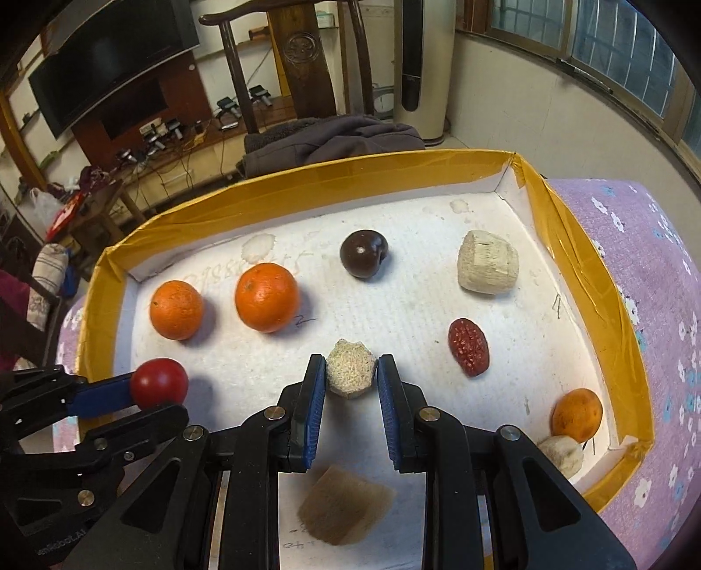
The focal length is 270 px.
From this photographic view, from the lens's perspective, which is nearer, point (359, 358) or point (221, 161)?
point (359, 358)

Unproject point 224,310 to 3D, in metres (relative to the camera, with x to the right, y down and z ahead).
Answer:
(-0.074, 0.011, 0.149)

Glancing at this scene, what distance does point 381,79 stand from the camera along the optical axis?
1.343 m

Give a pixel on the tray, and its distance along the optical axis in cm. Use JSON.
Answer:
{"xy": [307, 184], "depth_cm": 15.3}

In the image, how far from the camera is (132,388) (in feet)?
0.313

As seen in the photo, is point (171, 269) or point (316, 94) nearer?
point (171, 269)

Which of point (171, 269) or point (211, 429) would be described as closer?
point (211, 429)

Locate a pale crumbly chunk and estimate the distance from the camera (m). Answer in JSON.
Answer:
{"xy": [352, 368], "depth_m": 0.114}

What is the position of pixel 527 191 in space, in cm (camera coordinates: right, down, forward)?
(13.0, -7.3, 15.5)

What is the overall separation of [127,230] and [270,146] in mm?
1379

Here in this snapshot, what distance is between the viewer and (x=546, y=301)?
0.462ft

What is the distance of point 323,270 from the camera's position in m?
0.159

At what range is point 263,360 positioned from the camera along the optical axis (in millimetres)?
135

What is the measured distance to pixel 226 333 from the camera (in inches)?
5.62

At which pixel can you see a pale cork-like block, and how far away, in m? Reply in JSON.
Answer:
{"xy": [487, 262], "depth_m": 0.125}

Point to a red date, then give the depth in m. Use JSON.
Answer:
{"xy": [469, 347], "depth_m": 0.120}

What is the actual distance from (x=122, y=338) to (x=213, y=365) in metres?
0.080

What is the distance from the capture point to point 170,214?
138mm

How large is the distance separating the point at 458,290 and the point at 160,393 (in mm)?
168

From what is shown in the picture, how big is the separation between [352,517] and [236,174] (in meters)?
1.585

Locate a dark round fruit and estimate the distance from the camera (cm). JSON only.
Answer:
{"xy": [365, 254], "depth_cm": 14.1}

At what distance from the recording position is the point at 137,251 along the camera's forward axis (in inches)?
5.54
